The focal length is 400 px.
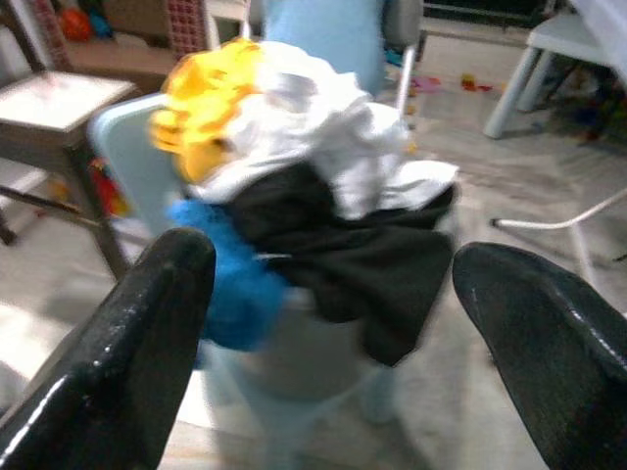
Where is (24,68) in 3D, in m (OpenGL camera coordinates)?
(-0.859, 0.491, -1.158)

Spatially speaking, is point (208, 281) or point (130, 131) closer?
point (208, 281)

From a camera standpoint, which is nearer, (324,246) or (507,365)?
(507,365)

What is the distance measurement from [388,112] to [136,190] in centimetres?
30.9

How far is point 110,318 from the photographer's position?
0.061m

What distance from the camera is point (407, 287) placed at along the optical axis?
0.333 m

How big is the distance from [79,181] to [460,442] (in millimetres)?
972

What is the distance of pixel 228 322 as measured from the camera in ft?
1.125

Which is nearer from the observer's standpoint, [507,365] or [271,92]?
[507,365]

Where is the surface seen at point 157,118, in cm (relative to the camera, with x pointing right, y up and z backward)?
(-16.3, 11.8, -40.1)

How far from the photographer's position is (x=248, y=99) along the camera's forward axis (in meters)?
0.322

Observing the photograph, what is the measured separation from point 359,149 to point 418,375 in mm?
726

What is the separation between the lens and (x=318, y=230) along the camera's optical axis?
1.153 feet

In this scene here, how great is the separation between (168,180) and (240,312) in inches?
9.50

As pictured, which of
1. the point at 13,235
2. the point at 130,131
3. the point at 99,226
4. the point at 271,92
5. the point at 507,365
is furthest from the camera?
the point at 13,235

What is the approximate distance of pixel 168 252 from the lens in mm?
80

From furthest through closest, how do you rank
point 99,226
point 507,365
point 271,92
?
1. point 99,226
2. point 271,92
3. point 507,365

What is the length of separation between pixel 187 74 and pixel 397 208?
0.816 ft

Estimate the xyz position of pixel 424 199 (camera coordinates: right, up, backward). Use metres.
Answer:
(0.109, 0.037, -0.407)

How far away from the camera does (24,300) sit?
1.022 metres

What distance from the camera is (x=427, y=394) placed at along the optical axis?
90.7 centimetres

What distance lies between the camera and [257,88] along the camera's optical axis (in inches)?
12.55

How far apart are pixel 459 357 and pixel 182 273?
101.7 cm
